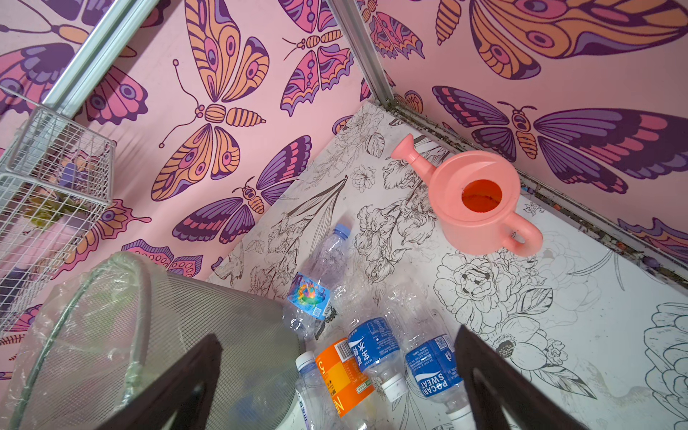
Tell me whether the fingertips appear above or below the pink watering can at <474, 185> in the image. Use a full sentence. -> In the image, the fingertips are below the pink watering can at <474, 185>.
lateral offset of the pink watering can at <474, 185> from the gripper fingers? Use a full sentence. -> The lateral move that lines the hand up with the pink watering can at <474, 185> is 16.1cm right.
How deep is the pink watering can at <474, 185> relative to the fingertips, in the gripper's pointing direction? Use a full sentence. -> Ignoring sideways offset, the pink watering can at <474, 185> is ahead of the fingertips along the tool axis by 21.1cm.
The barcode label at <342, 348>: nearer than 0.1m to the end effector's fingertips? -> Nope
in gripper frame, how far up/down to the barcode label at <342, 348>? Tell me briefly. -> Move the gripper 24.3cm down.
